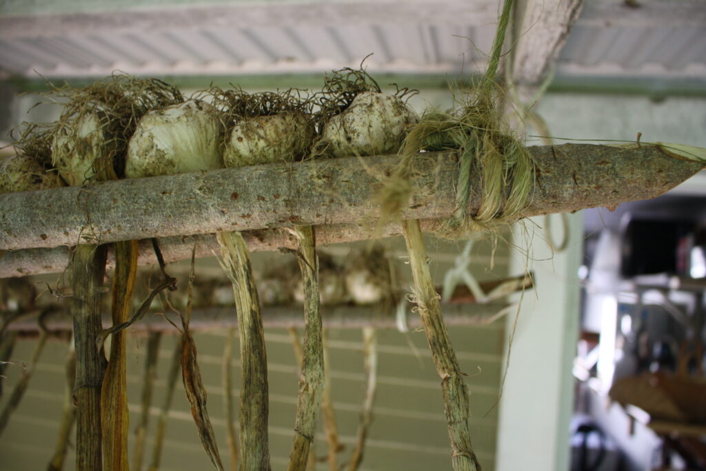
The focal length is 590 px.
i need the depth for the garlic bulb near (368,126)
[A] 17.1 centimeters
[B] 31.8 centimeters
B
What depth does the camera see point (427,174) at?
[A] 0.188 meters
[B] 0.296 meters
B
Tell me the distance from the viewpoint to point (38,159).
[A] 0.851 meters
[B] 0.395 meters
B
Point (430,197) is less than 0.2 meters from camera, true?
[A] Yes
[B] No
B
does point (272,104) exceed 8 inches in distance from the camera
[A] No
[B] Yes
B
